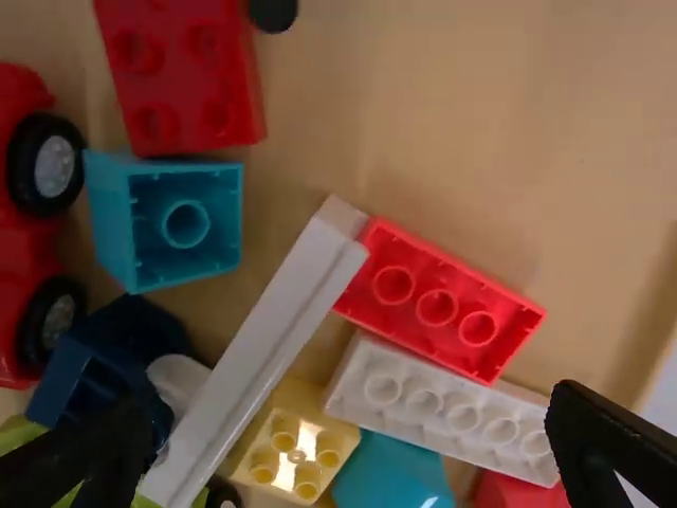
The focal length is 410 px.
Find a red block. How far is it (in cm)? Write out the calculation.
Location: (439, 300)
Edges: (409, 350), (460, 262)
Size in the image = √((460 − 409)² + (350 − 262)²) = 102 px
Physical size ≈ 3.2 cm
Depth = focal length × physical size / size in the image = 410 × 3.2 / 102 = 12.9 cm
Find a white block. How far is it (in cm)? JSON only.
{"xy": [439, 406], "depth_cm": 14.0}
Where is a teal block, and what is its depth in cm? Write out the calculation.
Location: (170, 222)
Edges: (91, 221), (241, 224)
Size in the image = √((241 − 91)² + (224 − 221)²) = 150 px
Physical size ≈ 4.0 cm
Depth = focal length × physical size / size in the image = 410 × 4.0 / 150 = 10.9 cm
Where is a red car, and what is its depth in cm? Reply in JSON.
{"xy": [32, 212], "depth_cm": 10.7}
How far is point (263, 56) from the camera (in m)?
0.114
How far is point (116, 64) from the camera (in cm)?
9.8
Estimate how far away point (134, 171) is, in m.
0.096
